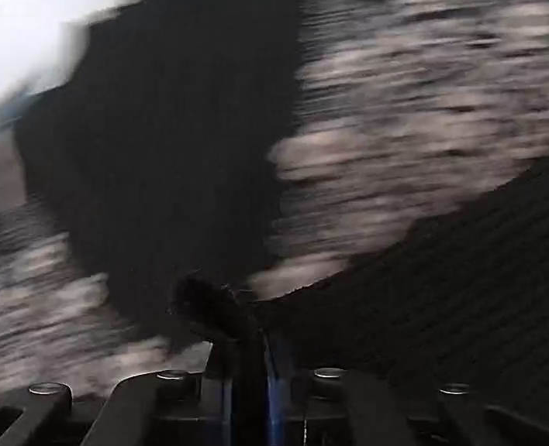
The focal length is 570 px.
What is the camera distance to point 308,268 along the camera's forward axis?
0.214 m

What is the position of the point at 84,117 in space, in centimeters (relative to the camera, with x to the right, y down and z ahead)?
(-11.0, -6.1, 31.9)

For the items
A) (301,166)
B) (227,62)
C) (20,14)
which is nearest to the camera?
(301,166)

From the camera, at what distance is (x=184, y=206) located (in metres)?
0.255

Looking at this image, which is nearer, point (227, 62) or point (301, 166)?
point (301, 166)

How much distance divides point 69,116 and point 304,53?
0.156 m

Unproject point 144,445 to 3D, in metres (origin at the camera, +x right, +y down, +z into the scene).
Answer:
(-0.017, 0.030, 0.073)

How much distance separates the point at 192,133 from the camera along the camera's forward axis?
0.882 ft

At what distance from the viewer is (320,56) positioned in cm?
25.0

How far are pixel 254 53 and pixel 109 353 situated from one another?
0.155 meters

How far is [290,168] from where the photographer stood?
0.235 metres

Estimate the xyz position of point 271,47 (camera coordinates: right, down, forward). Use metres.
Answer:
(-0.001, -0.083, 0.264)

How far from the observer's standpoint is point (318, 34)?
255 millimetres

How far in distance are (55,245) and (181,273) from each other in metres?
0.095

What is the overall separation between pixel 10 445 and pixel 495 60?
206mm

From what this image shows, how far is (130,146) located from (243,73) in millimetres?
71

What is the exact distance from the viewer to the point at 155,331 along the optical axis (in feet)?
0.780

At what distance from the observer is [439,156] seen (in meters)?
0.204

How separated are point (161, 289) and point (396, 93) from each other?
12.8 centimetres

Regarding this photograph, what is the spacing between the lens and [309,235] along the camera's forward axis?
0.219 metres

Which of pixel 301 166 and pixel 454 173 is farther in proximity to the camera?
pixel 301 166

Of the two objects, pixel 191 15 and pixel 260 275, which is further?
pixel 191 15

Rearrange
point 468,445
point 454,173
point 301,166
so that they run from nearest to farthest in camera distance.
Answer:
point 468,445, point 454,173, point 301,166
